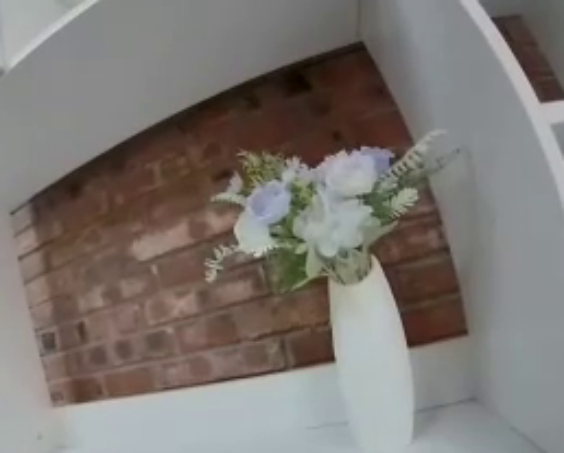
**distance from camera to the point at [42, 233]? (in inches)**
Estimated at 23.6 inches.

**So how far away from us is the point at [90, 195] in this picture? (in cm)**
I'd estimate 60.0 centimeters.

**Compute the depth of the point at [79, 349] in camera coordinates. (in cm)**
Looks like 54.1 centimeters.

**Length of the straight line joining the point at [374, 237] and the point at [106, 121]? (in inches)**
My estimate is 16.1 inches.

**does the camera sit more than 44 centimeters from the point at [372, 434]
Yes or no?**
no

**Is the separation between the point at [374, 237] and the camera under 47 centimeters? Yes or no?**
yes

